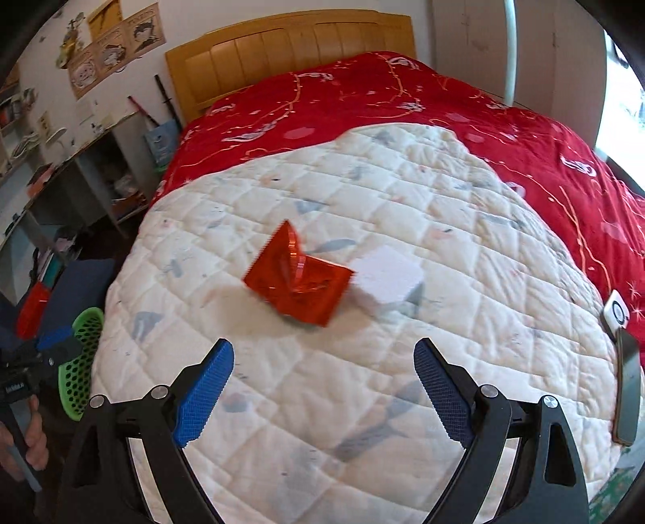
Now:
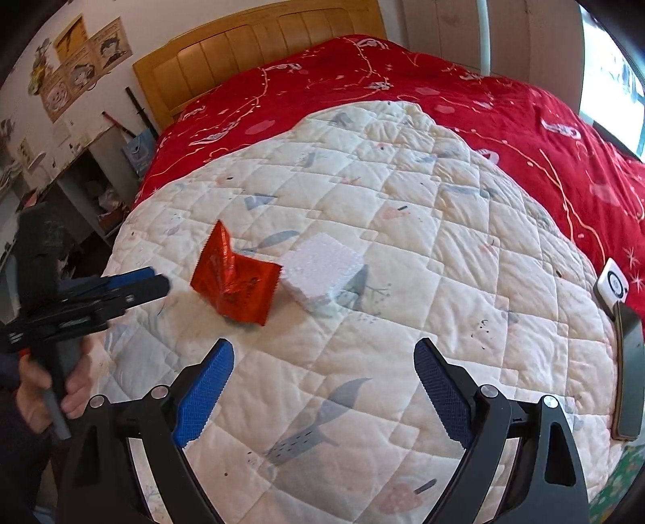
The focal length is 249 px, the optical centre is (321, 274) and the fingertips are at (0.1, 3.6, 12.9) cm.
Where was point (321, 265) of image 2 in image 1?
[391, 275]
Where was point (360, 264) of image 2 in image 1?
[421, 278]
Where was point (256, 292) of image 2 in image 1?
[326, 294]
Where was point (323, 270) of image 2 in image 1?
[393, 279]
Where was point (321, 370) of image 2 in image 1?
[386, 370]
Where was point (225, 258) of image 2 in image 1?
[293, 258]
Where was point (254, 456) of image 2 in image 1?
[317, 453]
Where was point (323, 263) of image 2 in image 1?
[392, 273]
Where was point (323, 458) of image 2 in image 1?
[391, 450]
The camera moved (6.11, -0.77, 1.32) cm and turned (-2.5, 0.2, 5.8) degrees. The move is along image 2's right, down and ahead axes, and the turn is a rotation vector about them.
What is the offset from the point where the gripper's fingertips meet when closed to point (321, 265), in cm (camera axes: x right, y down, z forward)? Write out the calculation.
Same point in image 1: (391, 275)
Lens distortion: small
Without the rotation = (391, 275) rotated by (2.5, -0.2, -5.8) degrees = (389, 257)
Disparity in x = 389 − 321 = 68 px
Pixels from centre = 389 − 321 = 68 px
Depth = (focal length × move right − pixels from centre × move ahead) / disparity = (249 × 6.11 − 68 × 1.32) / 68 = (1521.39 − 89.76) / 68 = 1431.63 / 68 = 21.1 cm
Right of the camera = (x − centre x) × depth / focal length = (321 − 321) × 21.1 / 249 = 0.0 cm
Down from the camera = (y − centre y) × depth / focal length = (265 − 274) × 21.1 / 249 = -0.8 cm
From the fingertips = (right, down, depth) − fingertips = (0.0, -0.8, 21.1) − (0.1, 3.6, 12.9) = (-0.1, -4.4, 8.2) cm
Between the fingers? no
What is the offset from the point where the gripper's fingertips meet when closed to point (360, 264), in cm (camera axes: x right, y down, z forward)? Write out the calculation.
Same point in image 1: (421, 278)
Lens distortion: too large to triangulate
Depth ≈ 21.1 cm
Right of the camera = (x − centre x) × depth / focal length = (360 − 321) × 21.1 / 249 = 3.3 cm
Down from the camera = (y − centre y) × depth / focal length = (264 − 274) × 21.1 / 249 = -0.8 cm
From the fingertips = (right, down, depth) − fingertips = (3.3, -0.8, 21.1) − (0.1, 3.6, 12.9) = (3.2, -4.4, 8.2) cm
Between the fingers? no
